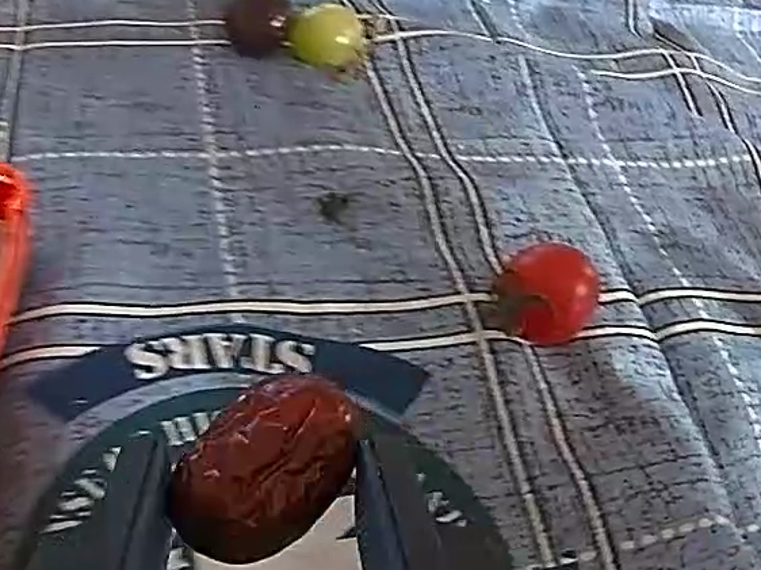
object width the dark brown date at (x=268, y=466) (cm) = 2.0
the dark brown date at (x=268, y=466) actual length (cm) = 3.1
